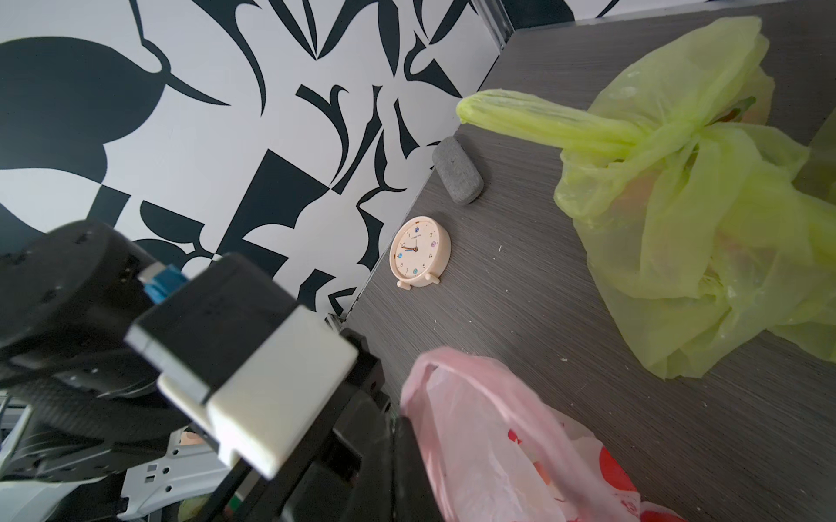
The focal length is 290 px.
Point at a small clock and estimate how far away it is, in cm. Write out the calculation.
Pixel: (419, 252)
Edges: (412, 218), (426, 284)
Span in the image = √((426 - 412)² + (284 - 218)²) = 67 px
Physical span ≈ 13.1 cm
Depth = focal length × physical span / span in the image = 290 × 13.1 / 67 = 56.7 cm
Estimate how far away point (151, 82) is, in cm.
40.8
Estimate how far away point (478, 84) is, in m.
0.694
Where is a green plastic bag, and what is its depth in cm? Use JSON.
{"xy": [709, 245], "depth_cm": 18.6}
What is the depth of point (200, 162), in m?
0.475
